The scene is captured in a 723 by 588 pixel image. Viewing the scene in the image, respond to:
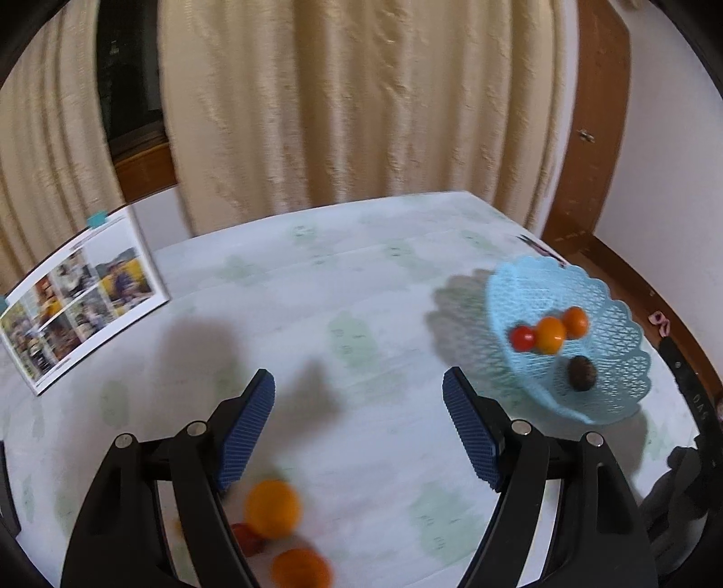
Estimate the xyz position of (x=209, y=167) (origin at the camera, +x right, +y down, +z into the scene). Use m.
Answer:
(-0.335, -0.293, 0.507)

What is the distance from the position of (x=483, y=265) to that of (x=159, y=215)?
734 millimetres

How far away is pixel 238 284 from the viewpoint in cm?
33.0

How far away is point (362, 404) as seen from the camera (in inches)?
8.68

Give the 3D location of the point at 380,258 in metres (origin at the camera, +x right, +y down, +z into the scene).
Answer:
(0.028, -0.054, 0.368)

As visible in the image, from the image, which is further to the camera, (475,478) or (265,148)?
(265,148)

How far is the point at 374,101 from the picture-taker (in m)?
0.539

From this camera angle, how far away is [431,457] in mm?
184

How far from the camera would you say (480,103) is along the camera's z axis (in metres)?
0.607

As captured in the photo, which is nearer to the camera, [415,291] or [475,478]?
[475,478]

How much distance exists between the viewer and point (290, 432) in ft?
0.658

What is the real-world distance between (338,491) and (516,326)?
0.224 meters

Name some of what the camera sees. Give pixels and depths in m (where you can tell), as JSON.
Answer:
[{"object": "small red tomato", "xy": [523, 338], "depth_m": 0.240}, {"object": "photo booklet", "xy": [77, 298]}, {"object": "light blue lattice basket", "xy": [532, 289], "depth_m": 0.287}, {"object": "red fruit", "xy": [246, 538]}, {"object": "dark brown fruit", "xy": [582, 372], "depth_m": 0.200}]

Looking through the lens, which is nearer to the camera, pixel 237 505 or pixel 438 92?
pixel 237 505

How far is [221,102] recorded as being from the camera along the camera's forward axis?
16.52 inches

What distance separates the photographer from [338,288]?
0.324 meters

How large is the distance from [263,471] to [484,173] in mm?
926

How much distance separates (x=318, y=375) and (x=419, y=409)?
0.303 ft
